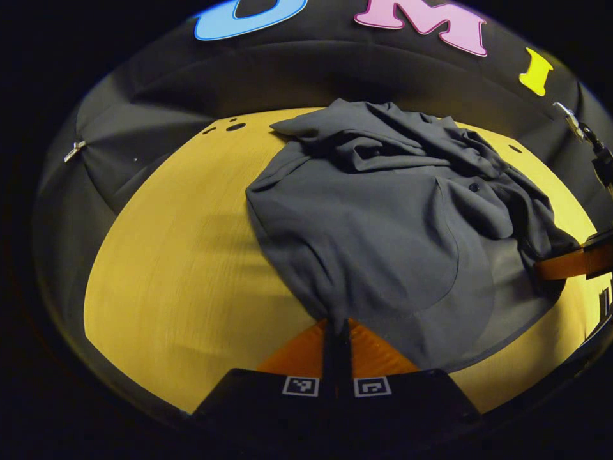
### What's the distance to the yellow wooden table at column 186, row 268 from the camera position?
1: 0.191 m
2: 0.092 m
1

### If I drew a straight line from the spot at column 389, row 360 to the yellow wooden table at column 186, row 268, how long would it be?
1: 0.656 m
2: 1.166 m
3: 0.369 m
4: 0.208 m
4

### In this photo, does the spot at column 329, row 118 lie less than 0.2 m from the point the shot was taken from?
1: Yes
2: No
2

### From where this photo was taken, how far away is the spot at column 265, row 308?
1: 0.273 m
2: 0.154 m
2

